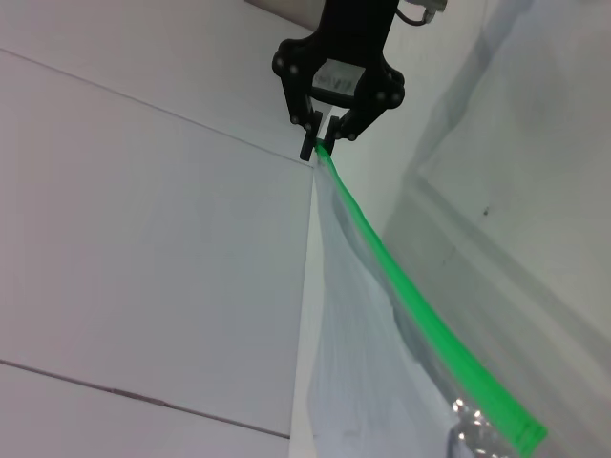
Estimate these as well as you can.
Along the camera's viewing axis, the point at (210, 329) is 57.9 cm out.
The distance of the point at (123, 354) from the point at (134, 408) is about 5.1 cm.
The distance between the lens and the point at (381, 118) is 60.1 cm.
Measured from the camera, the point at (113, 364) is 51.7 cm away.
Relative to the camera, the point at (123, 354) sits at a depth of 52.6 cm.
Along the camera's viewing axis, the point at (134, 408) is 50.0 cm out.
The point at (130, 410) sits 49.8 cm from the camera.
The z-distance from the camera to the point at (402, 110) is 54.6 cm.
